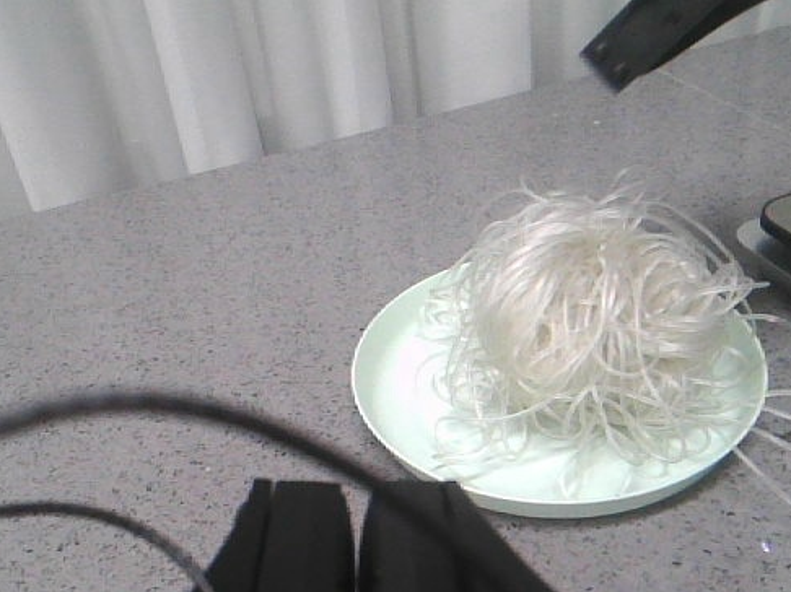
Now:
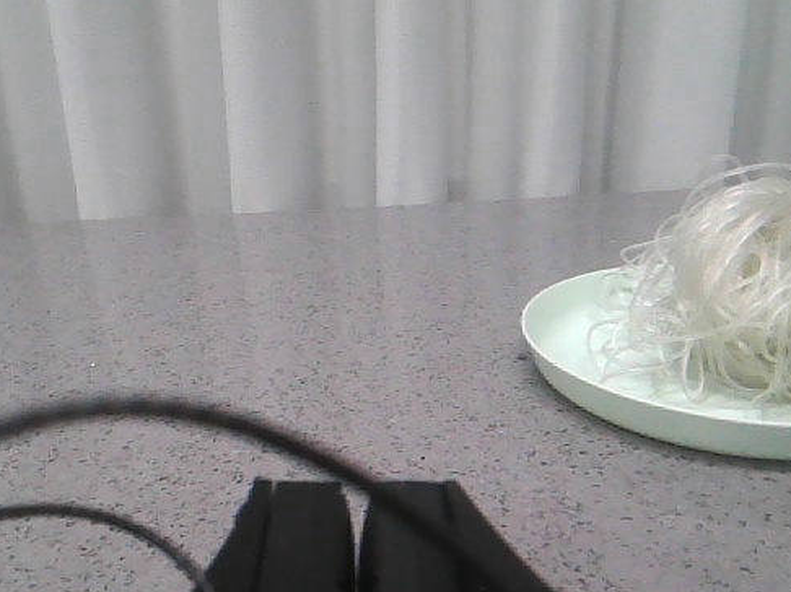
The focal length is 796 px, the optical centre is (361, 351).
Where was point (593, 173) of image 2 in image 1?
[404, 100]
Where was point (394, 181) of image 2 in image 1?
[202, 150]
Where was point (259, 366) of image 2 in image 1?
[98, 477]
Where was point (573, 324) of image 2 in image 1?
[400, 357]
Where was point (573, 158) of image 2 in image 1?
[381, 92]
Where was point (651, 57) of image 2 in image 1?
out of view
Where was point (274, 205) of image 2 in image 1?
[78, 198]
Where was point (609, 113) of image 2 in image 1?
[409, 34]
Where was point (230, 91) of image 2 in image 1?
out of view
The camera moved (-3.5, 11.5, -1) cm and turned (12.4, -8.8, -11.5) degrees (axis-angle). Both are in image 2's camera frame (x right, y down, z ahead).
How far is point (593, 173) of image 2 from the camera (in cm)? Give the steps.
Same point in image 1: (404, 100)
Lens distortion: small
With the camera's turn undone = (404, 100) rotated by (-12.4, 8.8, 11.5) degrees = (556, 301)
Shift in y = 301 - 173 = 128 px
Pixels from centre = 301 - 351 = -50 px
Depth = (focal length * move down - pixels from centre * move ahead) / shift = (796 * 11.5 - (-50) * (-1)) / 128 = (9154 - 50) / 128 = 9104 / 128 = 71.1 cm
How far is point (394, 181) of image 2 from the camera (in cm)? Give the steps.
Same point in image 1: (202, 150)
Lens distortion: small
With the camera's turn undone = (202, 150) rotated by (-12.4, 8.8, 11.5) degrees = (353, 313)
Shift in y = 313 - 181 = 132 px
Pixels from centre = 313 - 351 = -38 px
Depth = (focal length * move down - pixels from centre * move ahead) / shift = (796 * 11.5 - (-38) * (-1)) / 132 = (9154 - 38) / 132 = 9116 / 132 = 69.1 cm
